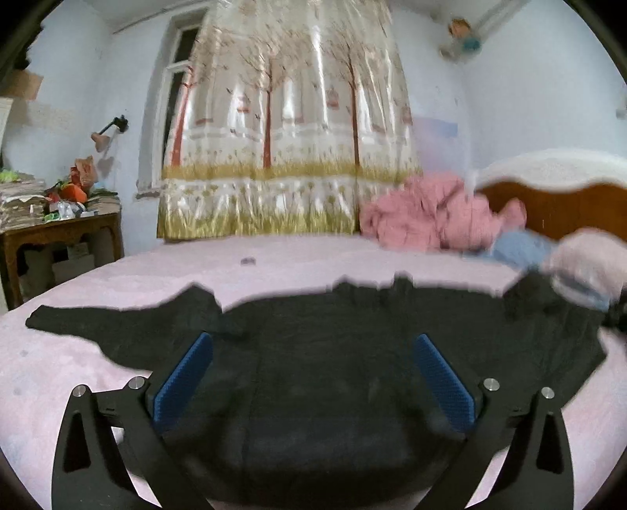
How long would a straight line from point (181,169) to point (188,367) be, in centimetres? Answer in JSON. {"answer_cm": 131.0}
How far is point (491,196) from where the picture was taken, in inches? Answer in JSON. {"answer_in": 43.9}
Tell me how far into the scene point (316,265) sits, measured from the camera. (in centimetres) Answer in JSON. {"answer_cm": 71.4}
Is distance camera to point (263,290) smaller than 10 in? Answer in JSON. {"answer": false}
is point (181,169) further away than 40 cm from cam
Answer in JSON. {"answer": true}
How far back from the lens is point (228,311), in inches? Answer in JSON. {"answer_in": 13.4}
